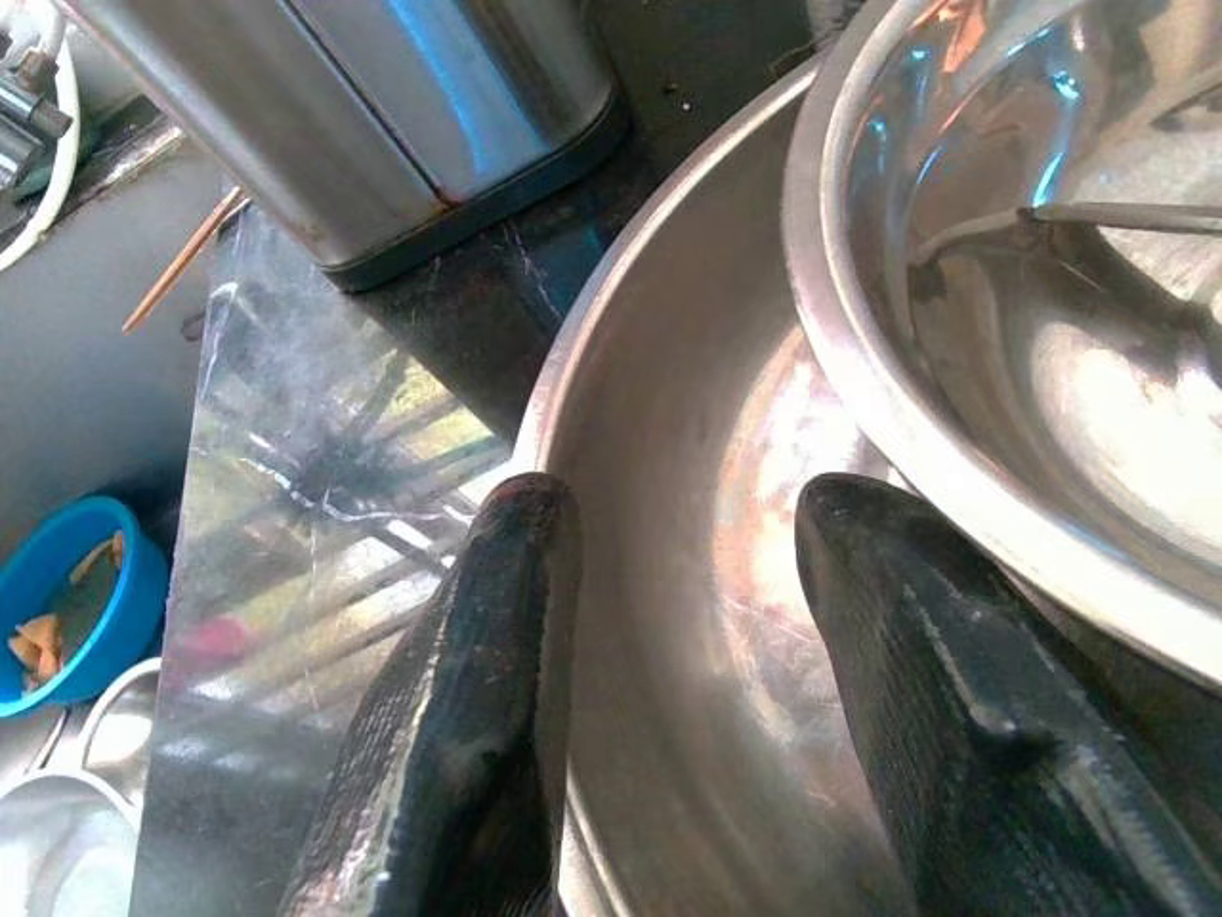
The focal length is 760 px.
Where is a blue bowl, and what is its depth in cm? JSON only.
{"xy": [35, 572], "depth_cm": 57.6}
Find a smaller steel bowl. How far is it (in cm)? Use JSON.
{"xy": [65, 826], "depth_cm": 45.2}
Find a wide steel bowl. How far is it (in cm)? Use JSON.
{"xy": [1028, 363], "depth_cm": 12.0}
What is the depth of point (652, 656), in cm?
12.6
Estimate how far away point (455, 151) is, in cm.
21.0
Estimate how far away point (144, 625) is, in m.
0.535
